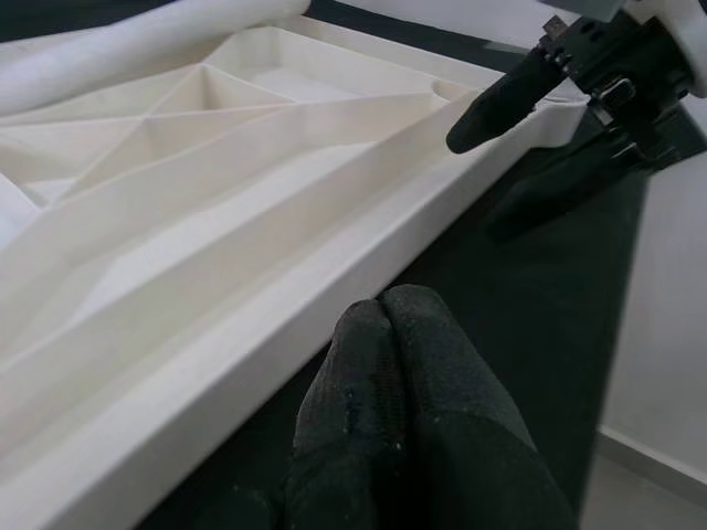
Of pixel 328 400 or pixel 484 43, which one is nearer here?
pixel 328 400

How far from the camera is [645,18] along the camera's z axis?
18.1 centimetres

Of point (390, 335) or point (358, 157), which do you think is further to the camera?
point (358, 157)

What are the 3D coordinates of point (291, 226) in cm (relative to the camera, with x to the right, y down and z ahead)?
(-3.2, -1.7, 21.7)

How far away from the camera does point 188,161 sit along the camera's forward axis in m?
0.241

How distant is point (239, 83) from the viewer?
0.327 metres

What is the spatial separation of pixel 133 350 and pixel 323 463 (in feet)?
0.446

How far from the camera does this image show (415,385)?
0.066 metres

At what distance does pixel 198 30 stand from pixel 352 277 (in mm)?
276

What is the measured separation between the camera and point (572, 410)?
191mm

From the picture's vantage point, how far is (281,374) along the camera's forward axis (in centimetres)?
17.3

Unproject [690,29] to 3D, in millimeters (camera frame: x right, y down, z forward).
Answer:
(126, -88, 170)

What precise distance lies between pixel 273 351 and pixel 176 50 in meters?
0.292

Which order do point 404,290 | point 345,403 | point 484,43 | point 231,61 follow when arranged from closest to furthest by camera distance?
point 345,403 < point 404,290 < point 231,61 < point 484,43

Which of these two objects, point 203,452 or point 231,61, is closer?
point 203,452

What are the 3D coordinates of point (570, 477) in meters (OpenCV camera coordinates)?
(0.082, 0.082, 0.172)

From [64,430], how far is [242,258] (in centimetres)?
8.8

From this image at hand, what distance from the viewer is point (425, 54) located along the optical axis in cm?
37.3

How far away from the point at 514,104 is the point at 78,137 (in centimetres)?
25.6

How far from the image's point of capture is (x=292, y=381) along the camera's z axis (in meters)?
0.179

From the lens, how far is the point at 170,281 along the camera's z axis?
0.170 m

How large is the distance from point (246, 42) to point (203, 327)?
0.311m

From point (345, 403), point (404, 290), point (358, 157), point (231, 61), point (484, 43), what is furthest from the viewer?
point (484, 43)
